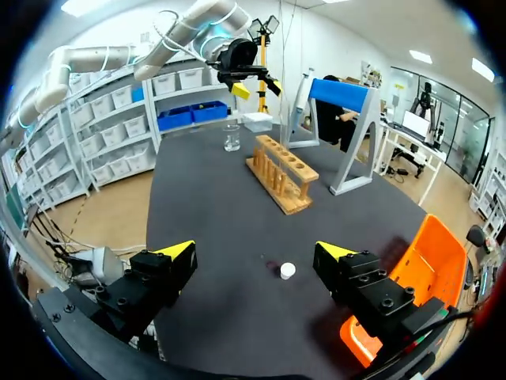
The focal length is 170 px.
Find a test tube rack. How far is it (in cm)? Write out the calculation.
Position in the image: (290, 197)
Endpoints: (267, 191), (295, 156)
Size in the image = √((295 − 267)² + (191 − 156)²) = 45 px
Physical size ≈ 10.4 cm
Distance from the camera = focal length × physical size ÷ size in the image = 170 × 10.4 ÷ 45 = 39.3 cm
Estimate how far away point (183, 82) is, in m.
1.494
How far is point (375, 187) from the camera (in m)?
0.410
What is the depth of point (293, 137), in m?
0.707
